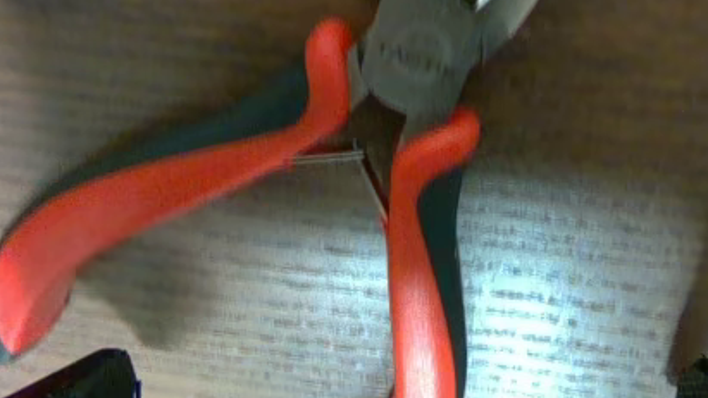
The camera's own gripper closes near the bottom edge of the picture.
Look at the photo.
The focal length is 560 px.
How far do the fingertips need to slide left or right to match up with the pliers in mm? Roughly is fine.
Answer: Close to 4 mm right.
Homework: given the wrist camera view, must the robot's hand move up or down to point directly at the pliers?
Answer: Up, in its own frame.
